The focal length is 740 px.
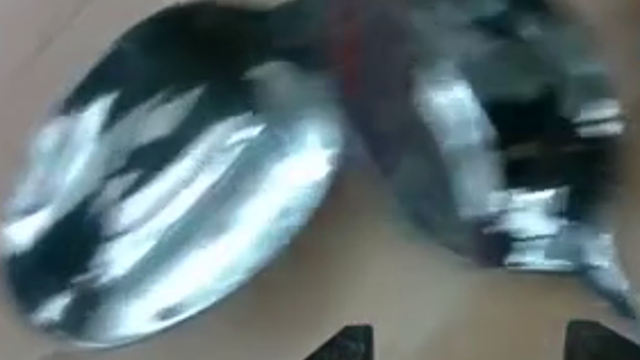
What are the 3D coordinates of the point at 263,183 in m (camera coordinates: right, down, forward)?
(-0.008, 0.001, 0.109)

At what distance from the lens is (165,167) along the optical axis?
0.346ft

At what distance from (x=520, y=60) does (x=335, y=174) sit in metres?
0.036

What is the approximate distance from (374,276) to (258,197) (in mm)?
28

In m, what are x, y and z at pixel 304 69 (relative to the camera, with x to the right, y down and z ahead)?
(-0.002, -0.016, 0.111)

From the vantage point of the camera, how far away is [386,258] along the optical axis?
124 mm

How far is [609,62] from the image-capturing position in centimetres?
12.2

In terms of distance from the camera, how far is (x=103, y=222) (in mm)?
104

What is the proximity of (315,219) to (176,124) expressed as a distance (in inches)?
1.16

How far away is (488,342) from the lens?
12.7 cm

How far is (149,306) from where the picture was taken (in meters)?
0.107

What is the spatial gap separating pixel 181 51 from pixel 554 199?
0.191 ft

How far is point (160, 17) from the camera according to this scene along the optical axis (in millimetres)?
112

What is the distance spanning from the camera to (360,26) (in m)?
0.106

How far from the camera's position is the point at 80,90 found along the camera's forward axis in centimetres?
10.8

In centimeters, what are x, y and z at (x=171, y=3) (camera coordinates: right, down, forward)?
(-2.2, -2.7, 11.9)

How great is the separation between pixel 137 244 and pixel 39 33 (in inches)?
1.51

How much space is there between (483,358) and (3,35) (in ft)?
0.308
